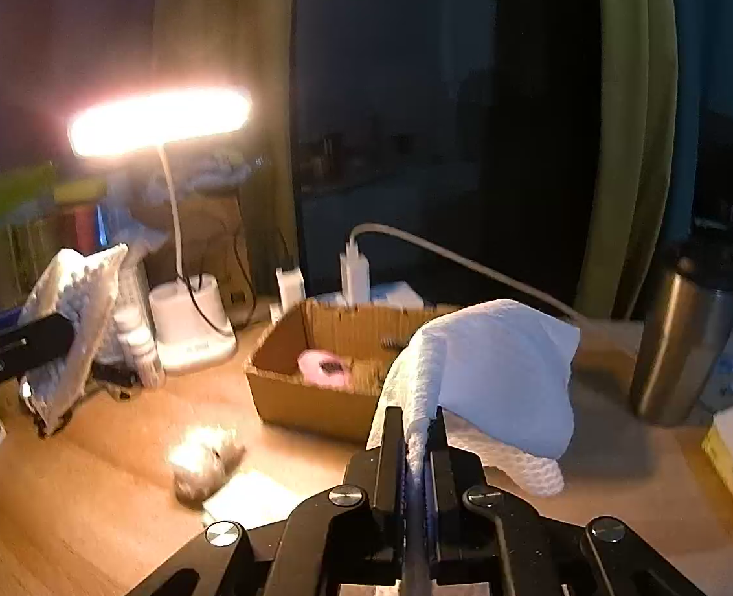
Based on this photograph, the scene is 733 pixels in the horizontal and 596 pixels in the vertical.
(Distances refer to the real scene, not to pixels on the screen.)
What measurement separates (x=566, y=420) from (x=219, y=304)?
0.433 m

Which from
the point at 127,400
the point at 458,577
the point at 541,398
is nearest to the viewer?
the point at 458,577

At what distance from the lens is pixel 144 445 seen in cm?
32.7

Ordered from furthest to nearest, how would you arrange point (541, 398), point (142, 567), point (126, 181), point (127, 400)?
point (126, 181)
point (127, 400)
point (142, 567)
point (541, 398)

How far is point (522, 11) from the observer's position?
2.322 feet

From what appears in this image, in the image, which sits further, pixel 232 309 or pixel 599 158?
pixel 599 158

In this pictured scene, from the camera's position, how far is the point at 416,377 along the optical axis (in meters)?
0.124

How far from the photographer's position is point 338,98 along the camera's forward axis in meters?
0.750

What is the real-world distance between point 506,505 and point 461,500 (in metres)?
0.010

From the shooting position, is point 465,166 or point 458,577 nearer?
point 458,577

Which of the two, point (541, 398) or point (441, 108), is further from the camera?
point (441, 108)

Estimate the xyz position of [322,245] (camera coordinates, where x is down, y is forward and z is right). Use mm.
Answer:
(-116, 884, -98)

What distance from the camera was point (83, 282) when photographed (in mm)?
140

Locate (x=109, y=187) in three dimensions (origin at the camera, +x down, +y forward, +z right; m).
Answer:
(-0.138, 0.409, -0.323)

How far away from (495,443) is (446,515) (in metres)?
0.072

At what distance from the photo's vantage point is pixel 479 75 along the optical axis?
0.771m

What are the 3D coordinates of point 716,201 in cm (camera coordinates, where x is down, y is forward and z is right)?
(-36.3, 96.8, 121.0)

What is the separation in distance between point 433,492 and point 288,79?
0.584 meters

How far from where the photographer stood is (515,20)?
2.355 feet

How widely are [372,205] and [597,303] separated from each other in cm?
58.3

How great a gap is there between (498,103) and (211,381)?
805mm

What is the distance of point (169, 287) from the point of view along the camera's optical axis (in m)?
0.466

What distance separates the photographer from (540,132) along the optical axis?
32.07 inches
